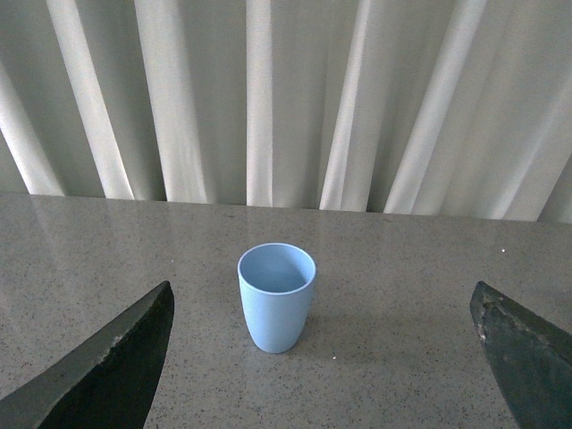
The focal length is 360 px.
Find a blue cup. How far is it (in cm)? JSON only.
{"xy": [277, 297], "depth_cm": 32.7}
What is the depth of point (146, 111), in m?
0.615
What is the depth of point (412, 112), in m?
0.577
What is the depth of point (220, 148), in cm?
63.8
